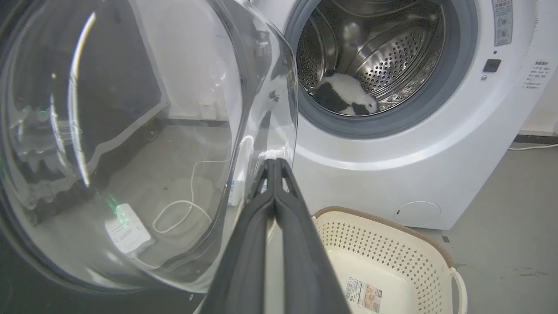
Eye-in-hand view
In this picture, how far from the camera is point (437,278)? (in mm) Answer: That's 432 mm.
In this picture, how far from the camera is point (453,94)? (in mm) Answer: That's 401 mm.
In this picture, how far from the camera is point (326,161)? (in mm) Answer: That's 542 mm.
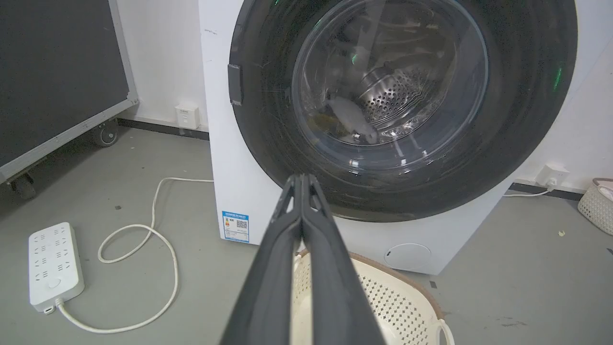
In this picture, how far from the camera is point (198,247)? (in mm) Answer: That's 657 mm.
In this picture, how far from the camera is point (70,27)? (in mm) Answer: That's 701 mm.
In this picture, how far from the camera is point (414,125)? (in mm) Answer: That's 436 mm.
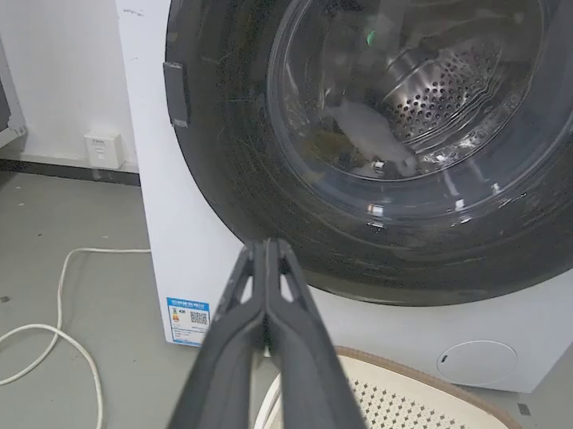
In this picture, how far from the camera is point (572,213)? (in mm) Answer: That's 394 mm.
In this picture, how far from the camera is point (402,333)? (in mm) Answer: That's 586 mm.
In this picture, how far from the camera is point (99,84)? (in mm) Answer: That's 1020 mm.
